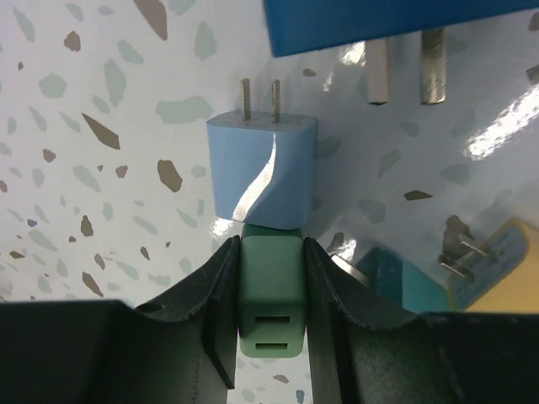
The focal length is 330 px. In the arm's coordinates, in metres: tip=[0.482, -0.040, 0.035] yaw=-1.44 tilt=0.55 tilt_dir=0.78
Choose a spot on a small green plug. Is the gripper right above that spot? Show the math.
Small green plug: pixel (270, 290)
Where the gripper would land: (289, 224)
Gap right in the image ≈ 0.011 m, ignoring height (the point only appears left of the landing spot because of the viewpoint)
Gap up in the image ≈ 0.004 m
Image right, in the arm's axes = (cos(yaw), sin(yaw)) = (cos(-1.44), sin(-1.44)) = (0.130, -0.991)
Image up, in the arm's axes = (-sin(yaw), cos(yaw)) = (0.991, 0.130)
Move = gap right * image right + gap up * image up = 0.011 * (0.130, -0.991) + 0.004 * (0.991, 0.130) = (0.005, -0.010) m
Target = tip + move = (0.482, -0.040) + (0.005, -0.010) = (0.487, -0.050) m
Length of the move = sqrt(0.005^2 + (-0.010)^2) = 0.011 m
Lined up (within 0.02 m)? 0.011 < 0.02, so yes
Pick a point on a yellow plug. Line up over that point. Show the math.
Yellow plug: pixel (498, 252)
Where the gripper would land: (289, 224)
Gap right in the image ≈ 0.088 m
Gap up in the image ≈ 0.011 m, ignoring height (the point only appears below the landing spot because of the viewpoint)
Image right, in the arm's axes = (cos(yaw), sin(yaw)) = (cos(-1.44), sin(-1.44)) = (0.130, -0.991)
Image up, in the arm's axes = (-sin(yaw), cos(yaw)) = (0.991, 0.130)
Move = gap right * image right + gap up * image up = 0.088 * (0.130, -0.991) + 0.011 * (0.991, 0.130) = (0.022, -0.086) m
Target = tip + move = (0.482, -0.040) + (0.022, -0.086) = (0.504, -0.126) m
Length of the move = sqrt(0.022^2 + (-0.086)^2) = 0.089 m
Already lined up (within 0.02 m)? 0.089 >= 0.02, so no
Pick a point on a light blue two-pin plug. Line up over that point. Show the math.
Light blue two-pin plug: pixel (263, 173)
Where the gripper would land: (289, 224)
Gap right in the image ≈ -0.002 m
Gap up in the image ≈ 0.038 m
Image right, in the arm's axes = (cos(yaw), sin(yaw)) = (cos(-1.44), sin(-1.44)) = (0.130, -0.991)
Image up, in the arm's axes = (-sin(yaw), cos(yaw)) = (0.991, 0.130)
Move = gap right * image right + gap up * image up = -0.002 * (0.130, -0.991) + 0.038 * (0.991, 0.130) = (0.037, 0.007) m
Target = tip + move = (0.482, -0.040) + (0.037, 0.007) = (0.519, -0.033) m
Length of the move = sqrt(0.037^2 + 0.007^2) = 0.038 m
Already lined up (within 0.02 m)? 0.038 >= 0.02, so no
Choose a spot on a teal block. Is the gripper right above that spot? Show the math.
Teal block: pixel (396, 282)
Where the gripper would land: (289, 224)
Gap right in the image ≈ 0.054 m
Gap up in the image ≈ -0.011 m
Image right, in the arm's axes = (cos(yaw), sin(yaw)) = (cos(-1.44), sin(-1.44)) = (0.130, -0.991)
Image up, in the arm's axes = (-sin(yaw), cos(yaw)) = (0.991, 0.130)
Move = gap right * image right + gap up * image up = 0.054 * (0.130, -0.991) + (-0.011) * (0.991, 0.130) = (-0.004, -0.055) m
Target = tip + move = (0.482, -0.040) + (-0.004, -0.055) = (0.478, -0.095) m
Length of the move = sqrt((-0.004)^2 + (-0.055)^2) = 0.055 m
Lined up (within 0.02 m)? 0.055 >= 0.02, so no
